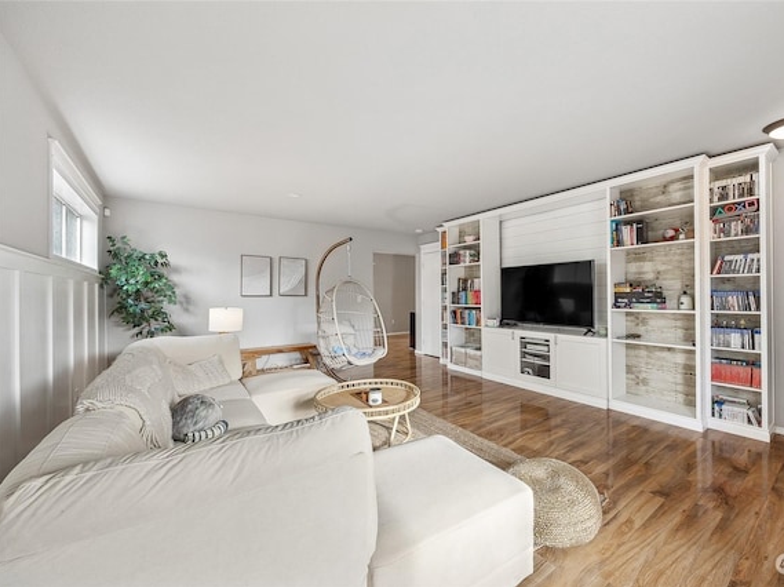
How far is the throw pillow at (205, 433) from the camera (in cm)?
184.8
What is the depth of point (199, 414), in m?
1.90
